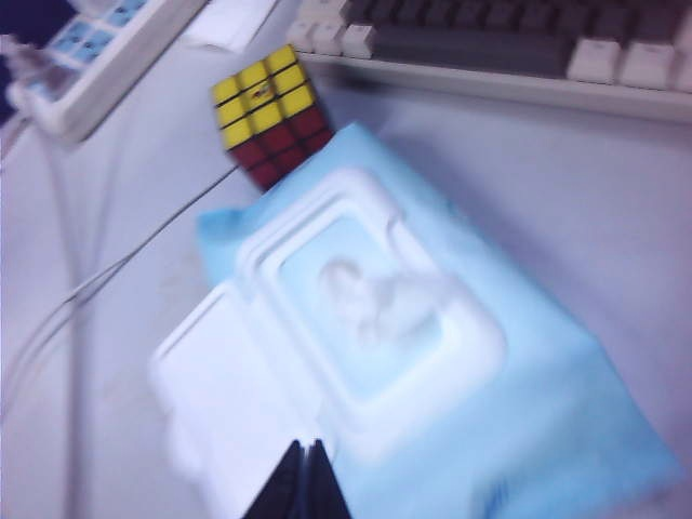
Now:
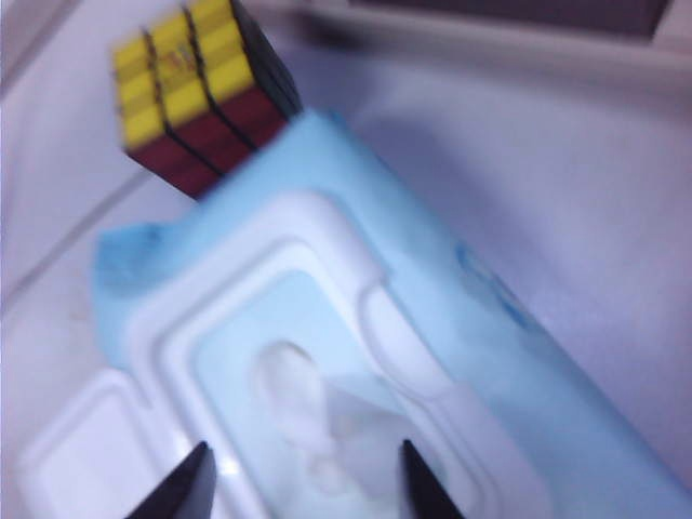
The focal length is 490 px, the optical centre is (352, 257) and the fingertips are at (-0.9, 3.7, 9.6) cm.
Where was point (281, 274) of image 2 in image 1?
[336, 218]
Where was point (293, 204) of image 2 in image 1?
[343, 176]
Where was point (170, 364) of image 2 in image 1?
[266, 275]
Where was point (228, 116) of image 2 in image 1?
[294, 126]
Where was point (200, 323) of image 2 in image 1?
[285, 249]
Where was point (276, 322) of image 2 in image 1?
[333, 247]
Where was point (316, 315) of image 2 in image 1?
[359, 240]
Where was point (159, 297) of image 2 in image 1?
[256, 236]
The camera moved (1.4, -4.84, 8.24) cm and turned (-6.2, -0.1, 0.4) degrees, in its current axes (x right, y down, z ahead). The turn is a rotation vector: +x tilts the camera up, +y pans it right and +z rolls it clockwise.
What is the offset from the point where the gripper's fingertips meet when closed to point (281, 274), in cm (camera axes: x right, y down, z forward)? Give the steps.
Same point in image 1: (336, 218)
Lens distortion: small
Without the rotation = (336, 218) rotated by (6.2, 0.1, -0.4) degrees = (336, 164)
Parallax in y = 164 − 274 = -110 px
Pixels from centre = 164 − 257 = -93 px
Depth = (focal length × move down − pixels from centre × move ahead) ÷ parallax = (490 × (-4.84) − (-93) × 8.24) ÷ (-110) = (-2371.6 − (-766.32)) ÷ (-110) = -1605.28 ÷ (-110) = 14.6 cm
Right of the camera = (x − centre x) × depth ÷ focal length = (281 − 352) × 14.6 ÷ 490 = -2.1 cm
Down from the camera = (y − centre y) × depth ÷ focal length = (274 − 257) × 14.6 ÷ 490 = 0.5 cm
From the fingertips = (right, down, depth) − fingertips = (-2.1, 0.5, 14.6) − (-0.9, 3.7, 9.6) = (-1.2, -3.2, 5.0) cm
If I closed now, would that point be between the fingertips? no
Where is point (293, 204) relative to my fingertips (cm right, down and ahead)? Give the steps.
Same point in image 1: (343, 176)
Lens distortion: small
Without the rotation = (343, 176) rotated by (6.2, 0.1, -0.4) degrees = (343, 120)
Parallax in y = 120 − 204 = -84 px
Pixels from centre = 120 − 257 = -137 px
Depth = (focal length × move down − pixels from centre × move ahead) ÷ parallax = (490 × (-4.84) − (-137) × 8.24) ÷ (-84) = (-2371.6 − (-1128.88)) ÷ (-84) = -1242.72 ÷ (-84) = 14.8 cm
Right of the camera = (x − centre x) × depth ÷ focal length = (293 − 352) × 14.8 ÷ 490 = -1.8 cm
Down from the camera = (y − centre y) × depth ÷ focal length = (204 − 257) × 14.8 ÷ 490 = -1.6 cm
From the fingertips = (right, down, depth) − fingertips = (-1.8, -1.6, 14.8) − (-0.9, 3.7, 9.6) = (-0.9, -5.3, 5.2) cm
If I closed now, would that point be between the fingertips? no
